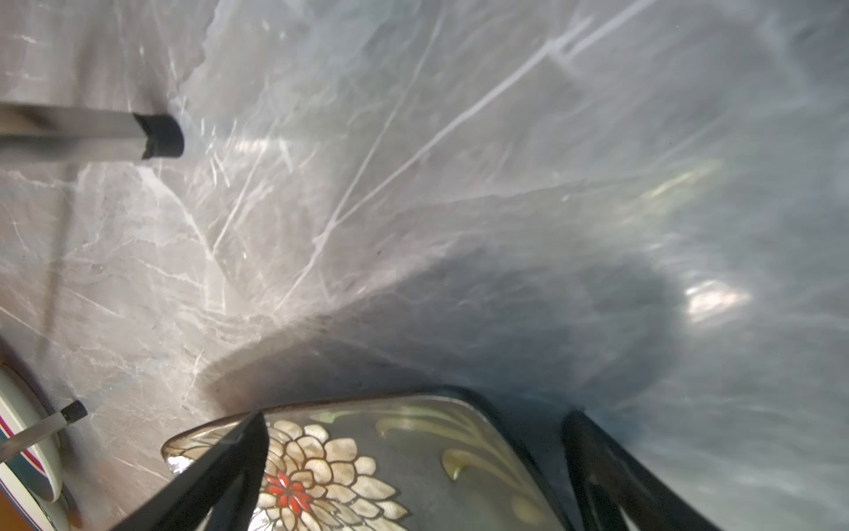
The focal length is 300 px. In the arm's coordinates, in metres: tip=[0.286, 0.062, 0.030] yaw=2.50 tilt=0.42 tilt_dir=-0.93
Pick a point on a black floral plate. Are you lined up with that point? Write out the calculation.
Black floral plate: pixel (367, 463)
Going straight down, the gripper lands at: (422, 404)
Error right in the picture ≈ -0.024 m
Error up in the picture ≈ -0.039 m
Picture right, in the arm's axes = (cos(yaw), sin(yaw)) = (cos(2.50), sin(2.50)) = (-0.801, 0.598)
Picture up, in the arm's axes = (-sin(yaw), cos(yaw)) = (-0.598, -0.801)
Move = error right * picture right + error up * picture up = -0.024 * (-0.801, 0.598) + (-0.039) * (-0.598, -0.801) = (0.043, 0.017) m
Target = tip + move = (0.286, 0.062) + (0.043, 0.017) = (0.329, 0.079) m
Length of the move = sqrt(0.043^2 + 0.017^2) = 0.046 m
Lined up (within 0.02 m)? 0.046 >= 0.02, so no
